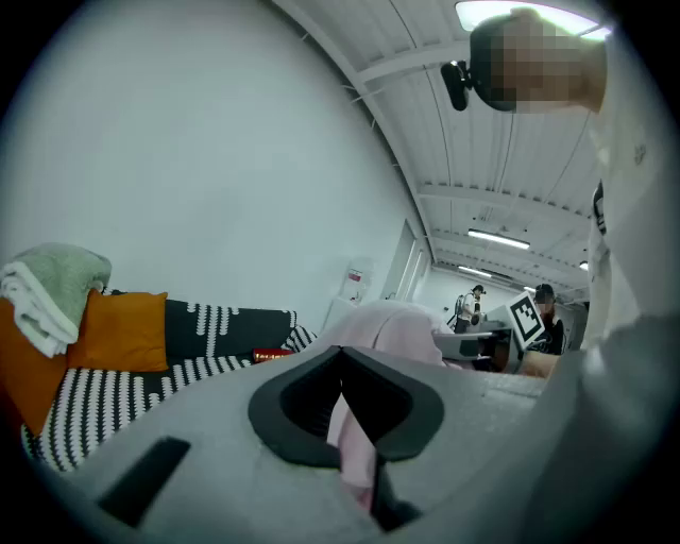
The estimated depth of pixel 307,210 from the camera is 4 ft.
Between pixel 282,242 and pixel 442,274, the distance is 19 ft.
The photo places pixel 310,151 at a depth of 4 ft.
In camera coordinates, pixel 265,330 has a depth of 3 ft.
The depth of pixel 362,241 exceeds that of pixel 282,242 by 3 ft.
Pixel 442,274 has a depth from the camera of 17 ft.
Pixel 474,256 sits 14 ft from the camera.
